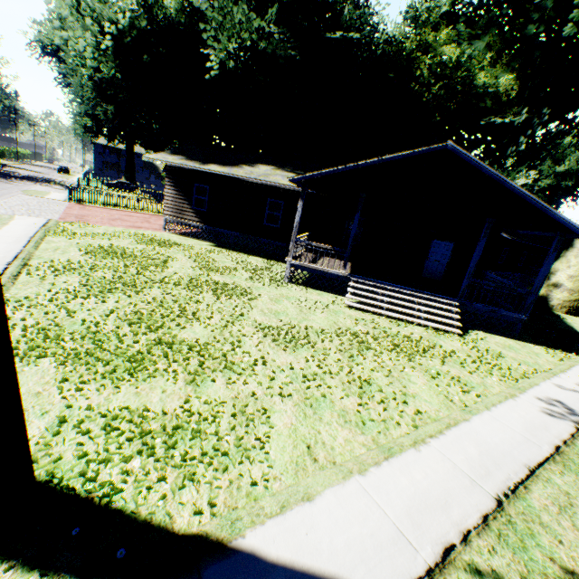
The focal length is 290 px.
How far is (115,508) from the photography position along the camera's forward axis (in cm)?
313

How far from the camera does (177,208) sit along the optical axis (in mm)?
19312

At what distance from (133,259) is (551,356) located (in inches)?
667

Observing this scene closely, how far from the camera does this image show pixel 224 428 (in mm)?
4547

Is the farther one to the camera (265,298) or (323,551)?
(265,298)

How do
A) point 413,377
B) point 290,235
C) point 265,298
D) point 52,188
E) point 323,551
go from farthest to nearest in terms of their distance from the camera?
1. point 52,188
2. point 290,235
3. point 265,298
4. point 413,377
5. point 323,551

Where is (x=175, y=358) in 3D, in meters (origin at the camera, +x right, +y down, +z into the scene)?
(-2.39, 1.45, 6.05)

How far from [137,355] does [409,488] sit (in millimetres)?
5299

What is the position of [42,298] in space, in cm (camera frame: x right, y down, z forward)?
(-630, 24, 739)

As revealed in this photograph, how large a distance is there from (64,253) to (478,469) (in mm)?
14078

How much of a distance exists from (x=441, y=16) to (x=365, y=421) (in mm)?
37857

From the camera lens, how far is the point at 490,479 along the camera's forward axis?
4.50 meters

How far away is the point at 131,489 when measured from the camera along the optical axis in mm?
3396

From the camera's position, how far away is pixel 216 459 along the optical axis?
4000 millimetres

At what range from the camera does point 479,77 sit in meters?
20.0

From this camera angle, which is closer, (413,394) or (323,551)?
(323,551)

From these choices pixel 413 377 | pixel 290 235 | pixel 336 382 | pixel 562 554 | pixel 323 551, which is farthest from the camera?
pixel 290 235

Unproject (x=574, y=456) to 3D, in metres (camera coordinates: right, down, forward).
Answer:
(5.34, 3.12, 5.41)

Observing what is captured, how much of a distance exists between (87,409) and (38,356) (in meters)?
1.80

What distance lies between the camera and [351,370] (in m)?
6.95

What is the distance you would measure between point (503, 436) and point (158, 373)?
672 cm

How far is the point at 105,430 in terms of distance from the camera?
13.4 ft
